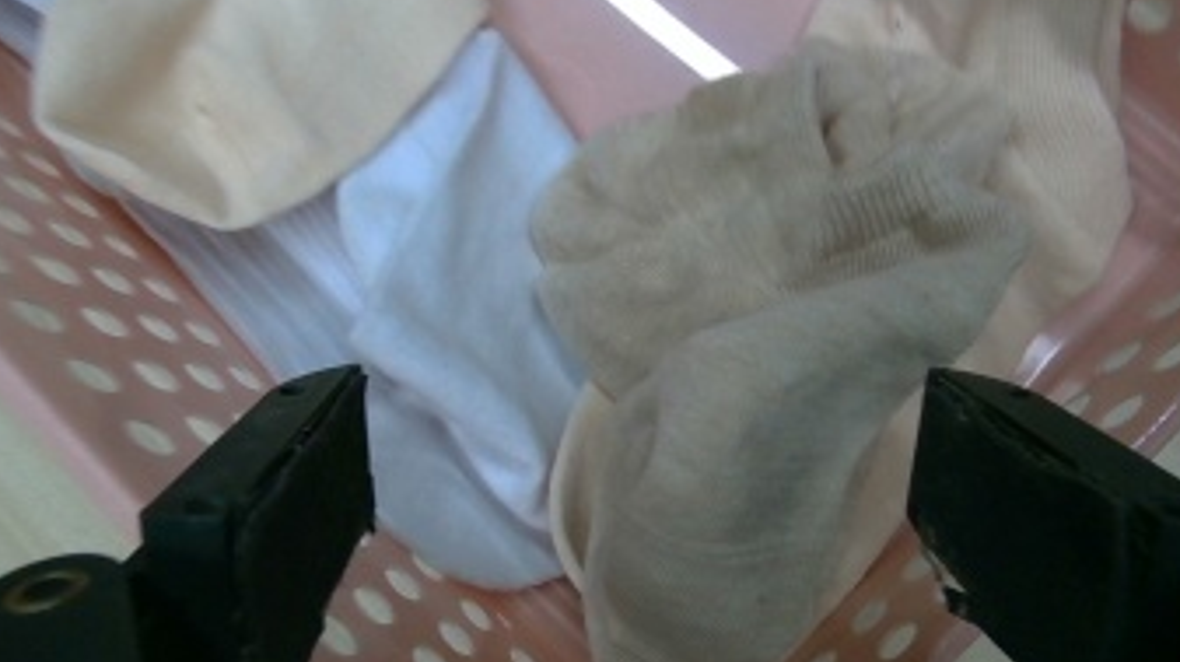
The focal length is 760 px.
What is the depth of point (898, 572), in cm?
16.3
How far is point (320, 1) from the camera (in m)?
0.18
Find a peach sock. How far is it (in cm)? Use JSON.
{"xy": [246, 57], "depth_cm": 17.6}
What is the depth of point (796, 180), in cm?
15.6
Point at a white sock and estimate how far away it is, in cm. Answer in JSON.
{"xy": [435, 274], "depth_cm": 15.9}
